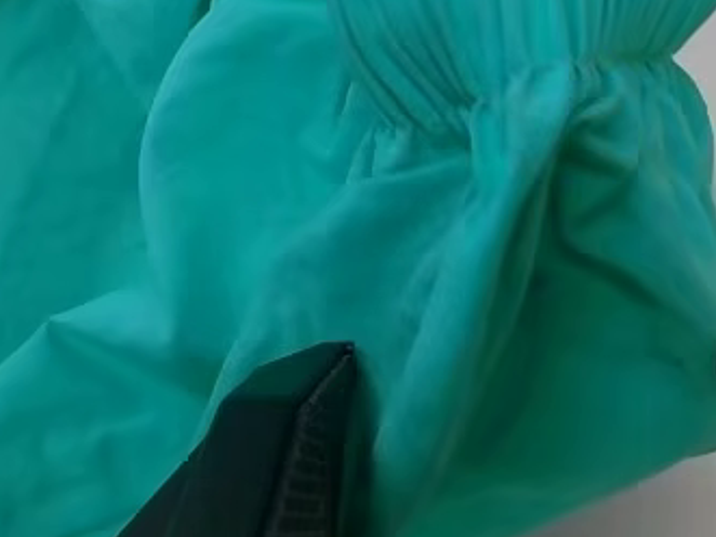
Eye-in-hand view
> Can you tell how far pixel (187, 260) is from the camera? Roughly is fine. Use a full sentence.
From the lens, pixel (187, 260) is about 12 cm away.
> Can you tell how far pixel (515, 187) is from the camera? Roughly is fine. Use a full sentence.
From the lens, pixel (515, 187) is about 8 cm away.
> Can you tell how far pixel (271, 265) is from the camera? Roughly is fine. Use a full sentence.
From the lens, pixel (271, 265) is about 10 cm away.
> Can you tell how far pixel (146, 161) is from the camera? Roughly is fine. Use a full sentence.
From the lens, pixel (146, 161) is about 13 cm away.
